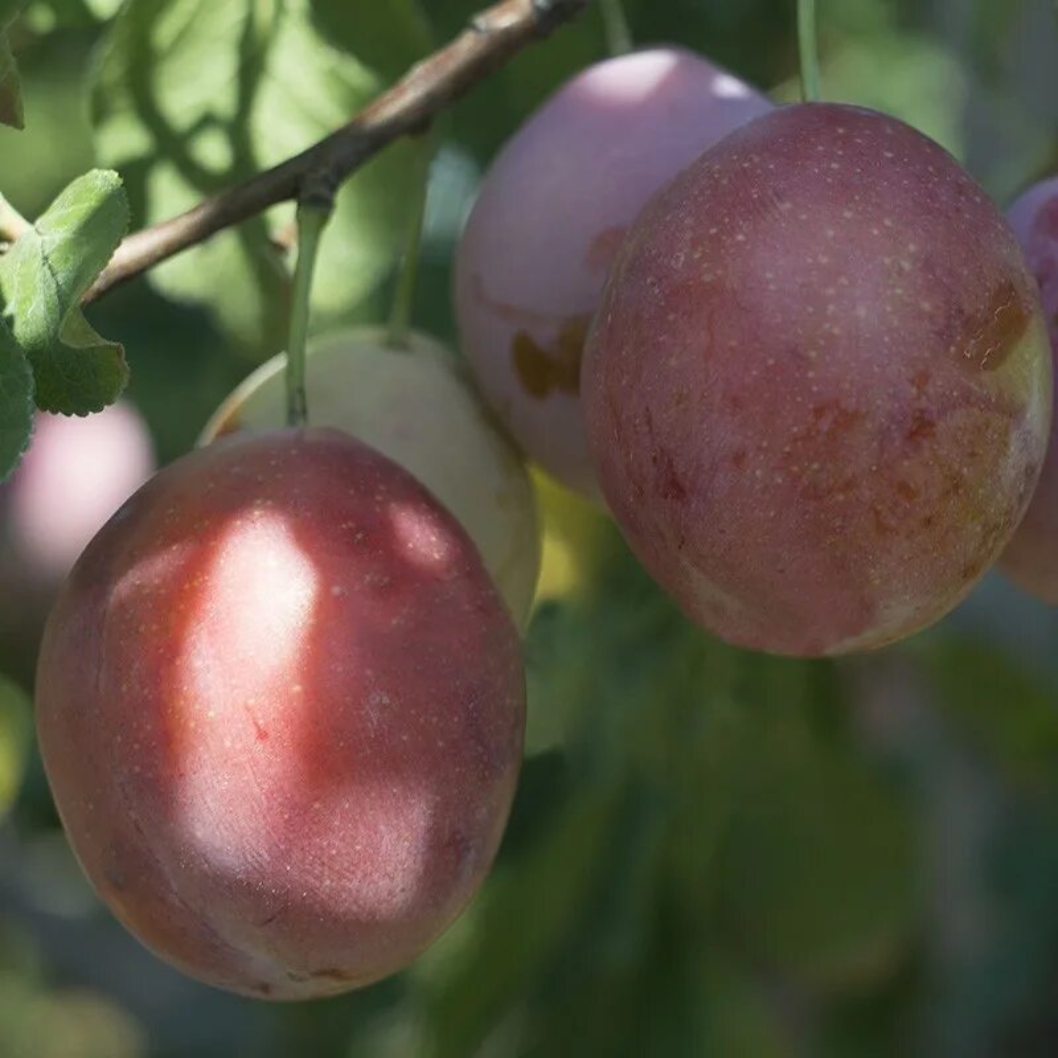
Which is at a greater distance from the camera, the green stem at (300, 307) or point (119, 119)?
point (119, 119)
Find the depth of point (275, 627). Measure in metres. Roughly is fine.
0.21
Depth reading at point (49, 721), in metres? Roughly is fine.
0.22
How far apart are point (275, 627) and the green stem at (300, 307) in real space, point to point, in metres? Roughly is fine.
0.04
Measure the straight-line distance from point (49, 721) to point (119, 119). Measure in metres. Roughly is fine.
0.08
